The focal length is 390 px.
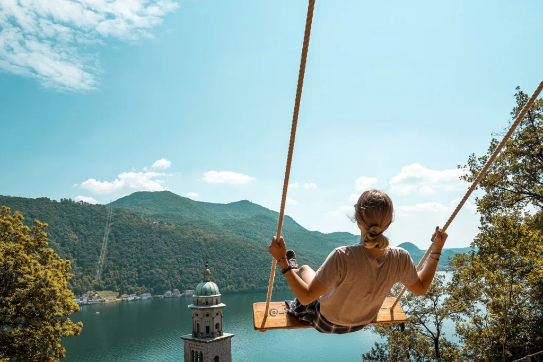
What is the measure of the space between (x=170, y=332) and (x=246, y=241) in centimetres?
3537

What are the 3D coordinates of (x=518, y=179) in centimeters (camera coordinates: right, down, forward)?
(509, -3, 796)

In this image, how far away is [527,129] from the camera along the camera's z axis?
774 centimetres

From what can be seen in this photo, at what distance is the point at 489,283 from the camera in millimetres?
6785

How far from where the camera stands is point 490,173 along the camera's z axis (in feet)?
27.6

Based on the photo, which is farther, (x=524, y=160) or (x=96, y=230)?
(x=96, y=230)

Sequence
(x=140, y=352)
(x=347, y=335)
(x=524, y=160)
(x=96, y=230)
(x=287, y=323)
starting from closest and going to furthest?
1. (x=287, y=323)
2. (x=524, y=160)
3. (x=140, y=352)
4. (x=347, y=335)
5. (x=96, y=230)

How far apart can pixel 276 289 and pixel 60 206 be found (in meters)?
40.0

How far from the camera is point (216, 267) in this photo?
58.3 meters

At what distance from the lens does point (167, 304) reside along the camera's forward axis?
49250 millimetres

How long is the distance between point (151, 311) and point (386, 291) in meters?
48.1

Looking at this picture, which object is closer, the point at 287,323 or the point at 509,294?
the point at 287,323

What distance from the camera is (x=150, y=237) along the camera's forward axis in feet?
215

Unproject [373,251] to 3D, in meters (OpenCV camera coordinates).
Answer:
(0.40, 0.28, 1.51)

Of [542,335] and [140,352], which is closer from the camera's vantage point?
[542,335]

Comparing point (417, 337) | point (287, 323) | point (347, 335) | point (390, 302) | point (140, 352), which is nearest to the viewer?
point (287, 323)

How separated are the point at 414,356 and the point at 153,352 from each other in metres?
23.5

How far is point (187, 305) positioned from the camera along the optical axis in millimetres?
48812

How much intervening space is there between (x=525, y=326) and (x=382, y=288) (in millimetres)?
7162

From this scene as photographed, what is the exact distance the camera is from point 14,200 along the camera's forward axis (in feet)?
200

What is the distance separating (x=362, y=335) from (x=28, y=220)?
4838 cm

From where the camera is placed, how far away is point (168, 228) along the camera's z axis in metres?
71.1

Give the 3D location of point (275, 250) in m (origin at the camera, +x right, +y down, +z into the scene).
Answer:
(0.02, 0.30, 1.65)
